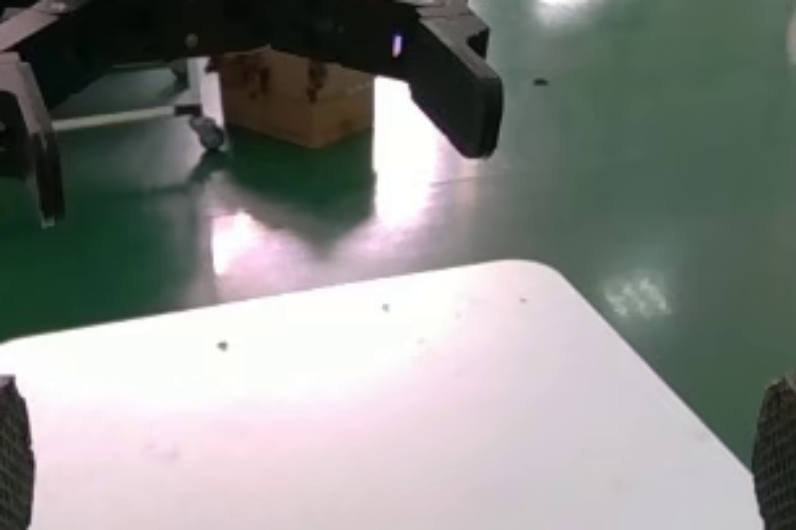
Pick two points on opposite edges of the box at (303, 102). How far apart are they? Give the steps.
Actual size ≈ 41.8 cm
Edge pixels: (222, 83), (374, 119)
Apparent size = √((374 - 222)² + (119 - 83)²) = 156 px
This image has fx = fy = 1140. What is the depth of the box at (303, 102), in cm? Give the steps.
Distance from the camera = focal length × actual size / apparent size = 1140 × 41.8 / 156 = 305.5 cm
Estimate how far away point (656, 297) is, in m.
2.335
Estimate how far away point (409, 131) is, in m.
3.107
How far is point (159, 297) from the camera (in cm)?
239.2
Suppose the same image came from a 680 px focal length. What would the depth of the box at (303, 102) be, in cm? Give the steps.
Distance from the camera = focal length × actual size / apparent size = 680 × 41.8 / 156 = 182.2 cm
